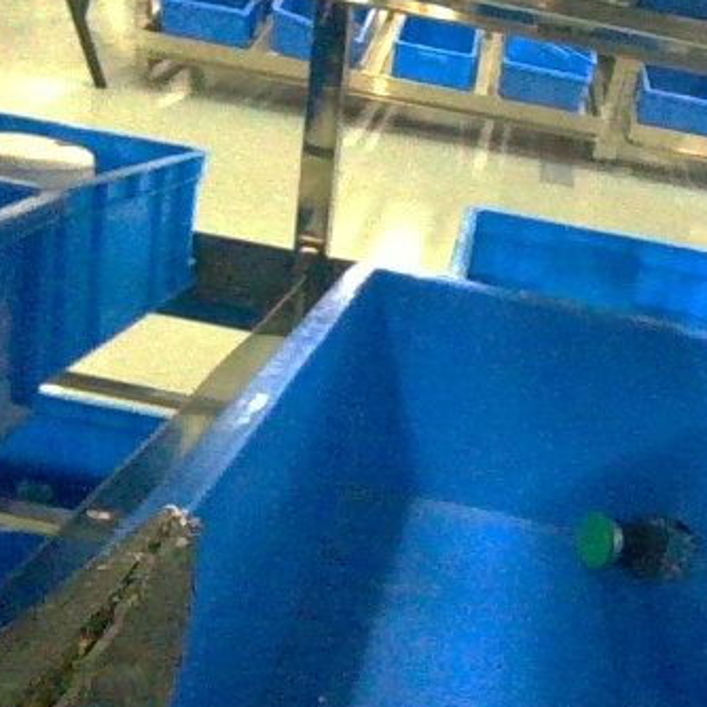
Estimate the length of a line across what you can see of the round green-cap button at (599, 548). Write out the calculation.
Actual span ≈ 3.7 cm
Opposite edges: (599, 513), (599, 568)
Span in the image = 568 - 513 = 55 px
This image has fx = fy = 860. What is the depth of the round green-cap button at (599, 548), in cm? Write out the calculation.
Distance = focal length × actual span / span in the image = 860 × 3.7 / 55 = 57.9 cm
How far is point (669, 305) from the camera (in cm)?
104.1
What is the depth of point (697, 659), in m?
0.532
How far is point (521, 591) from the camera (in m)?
0.562
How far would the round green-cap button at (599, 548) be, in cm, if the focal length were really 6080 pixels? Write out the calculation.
Distance = focal length × actual span / span in the image = 6080 × 3.7 / 55 = 409.0 cm
